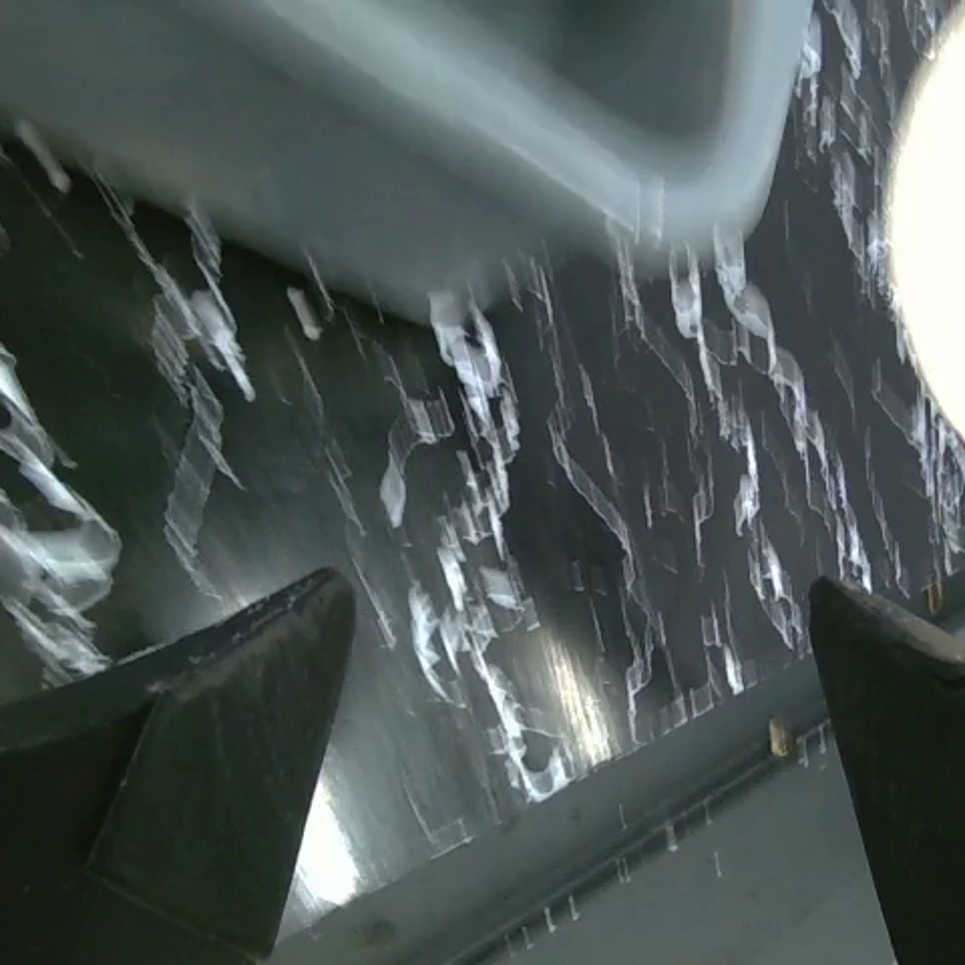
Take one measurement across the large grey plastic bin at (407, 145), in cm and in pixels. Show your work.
Actual size ≈ 21.6 cm
Edges: (69, 158), (775, 158)
Size in the image = 775 - 69 = 706 px
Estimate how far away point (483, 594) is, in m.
0.305
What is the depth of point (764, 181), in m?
0.217
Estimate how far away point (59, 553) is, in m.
0.234
